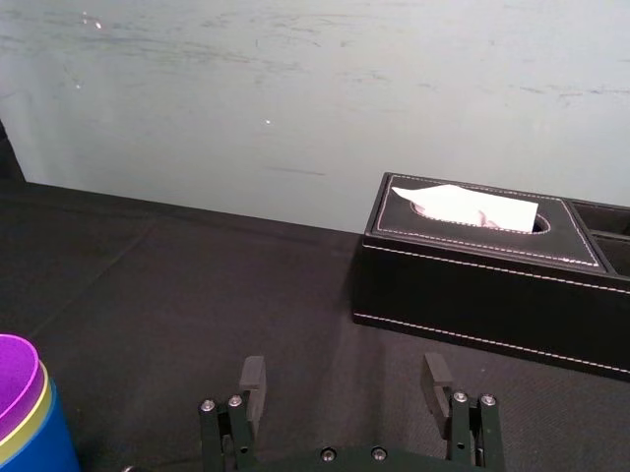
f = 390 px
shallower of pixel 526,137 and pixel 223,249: pixel 223,249
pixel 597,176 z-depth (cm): 60.6
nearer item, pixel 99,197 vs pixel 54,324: pixel 54,324
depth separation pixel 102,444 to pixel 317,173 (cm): 47.3
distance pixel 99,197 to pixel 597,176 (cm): 74.2
